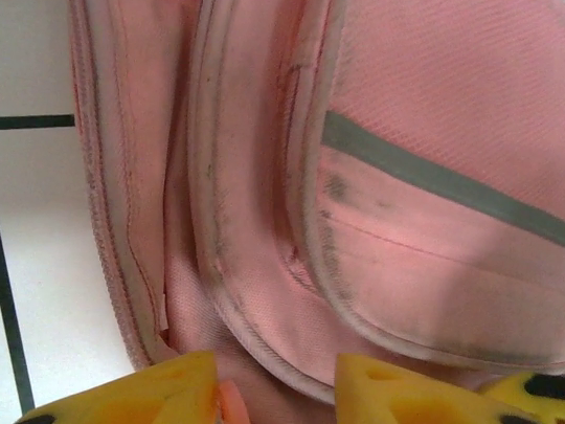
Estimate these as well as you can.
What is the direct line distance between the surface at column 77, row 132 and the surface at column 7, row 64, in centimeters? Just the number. 2.7
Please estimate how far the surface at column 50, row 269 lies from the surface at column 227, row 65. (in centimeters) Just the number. 8.8
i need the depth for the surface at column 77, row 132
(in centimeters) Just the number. 13.5
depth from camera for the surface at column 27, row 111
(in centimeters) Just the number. 12.7
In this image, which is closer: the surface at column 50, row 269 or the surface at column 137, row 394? surface at column 137, row 394
